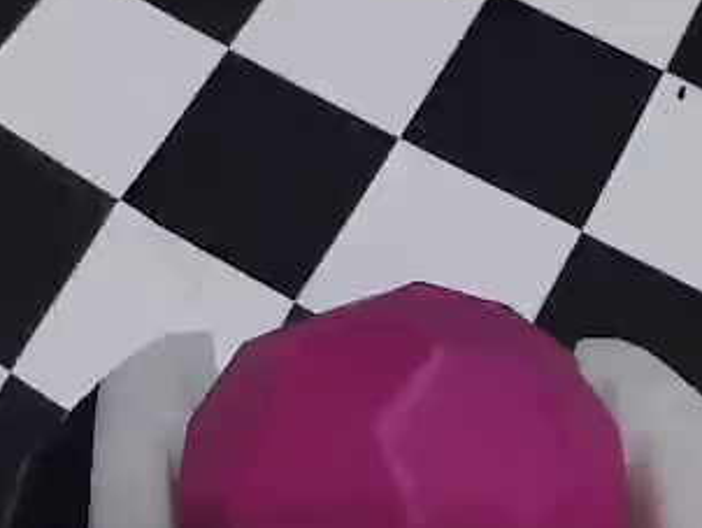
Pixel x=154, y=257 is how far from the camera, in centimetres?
12.0 cm

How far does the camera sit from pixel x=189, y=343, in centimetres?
11.2 cm

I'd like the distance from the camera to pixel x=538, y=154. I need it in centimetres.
12.4 cm

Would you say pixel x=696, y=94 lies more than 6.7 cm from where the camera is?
yes

